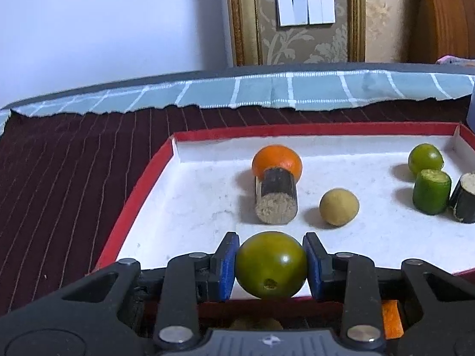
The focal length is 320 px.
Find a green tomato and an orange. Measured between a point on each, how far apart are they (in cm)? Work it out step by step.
Green tomato: pixel (270, 259), depth ≈ 12.8 cm
Orange: pixel (272, 155), depth ≈ 27.3 cm
Offset in the image plane ≈ 4.6 cm
Depth offset = 27.3 - 12.8 = 14.5 cm
Distance = √(offset in the image plane² + depth offset²) = √(4.6² + 14.5²) = 15.2 cm
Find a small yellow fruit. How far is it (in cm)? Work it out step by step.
Position in the image: (339, 206)
Opposite edges: (324, 220), (352, 193)
Size in the image = √((352 - 324)² + (220 - 193)²) = 39 px
Real size ≈ 3.0 cm
Distance from the camera = focal length · real size / size in the image = 320 · 3.0 / 39 = 24.6 cm
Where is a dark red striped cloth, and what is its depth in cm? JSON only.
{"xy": [27, 226], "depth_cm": 25.2}
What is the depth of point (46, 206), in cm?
28.1
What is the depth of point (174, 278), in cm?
8.7
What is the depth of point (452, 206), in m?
0.24
